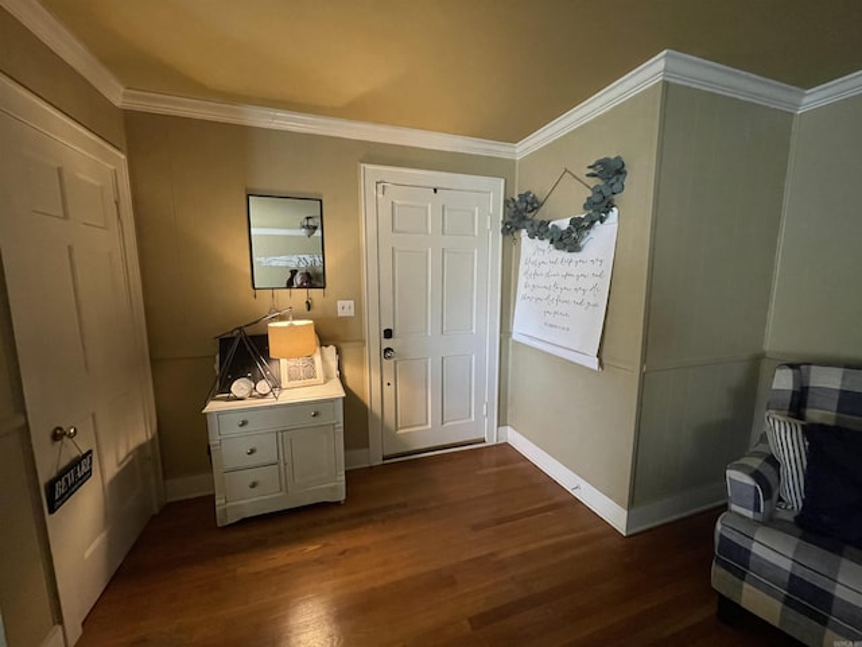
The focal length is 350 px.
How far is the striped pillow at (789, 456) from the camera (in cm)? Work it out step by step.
Edge pixels: (780, 413), (796, 514)
True size ≈ 40.9 cm
Apparent size = √((796 − 780)² + (514 − 413)²) = 102 px
Distance = focal length × true size ÷ apparent size = 350 × 40.9 ÷ 102 = 140.3 cm
